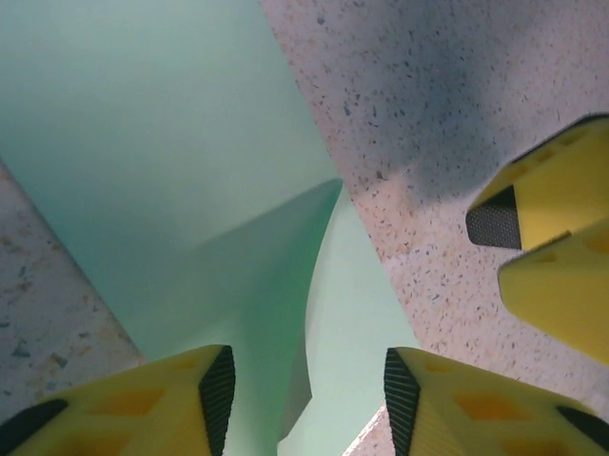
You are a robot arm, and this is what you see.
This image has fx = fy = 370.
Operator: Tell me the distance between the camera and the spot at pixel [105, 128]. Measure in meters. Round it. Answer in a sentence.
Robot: The depth at the spot at pixel [105, 128] is 0.10 m.
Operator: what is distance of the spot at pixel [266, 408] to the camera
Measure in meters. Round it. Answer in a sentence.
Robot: Looking through the camera, the spot at pixel [266, 408] is about 0.13 m away.
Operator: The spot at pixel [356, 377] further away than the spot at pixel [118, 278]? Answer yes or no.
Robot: yes
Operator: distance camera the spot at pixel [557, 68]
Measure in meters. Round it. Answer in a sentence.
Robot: The estimated depth of the spot at pixel [557, 68] from the camera is 0.27 m.
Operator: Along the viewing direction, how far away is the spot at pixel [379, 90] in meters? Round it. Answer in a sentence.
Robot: From the lens, the spot at pixel [379, 90] is about 0.17 m away.
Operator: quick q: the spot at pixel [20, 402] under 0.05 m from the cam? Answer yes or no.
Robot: no
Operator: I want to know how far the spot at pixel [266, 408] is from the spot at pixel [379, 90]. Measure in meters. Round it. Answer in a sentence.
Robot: Going straight from the spot at pixel [266, 408] to the spot at pixel [379, 90] covers 0.14 m.
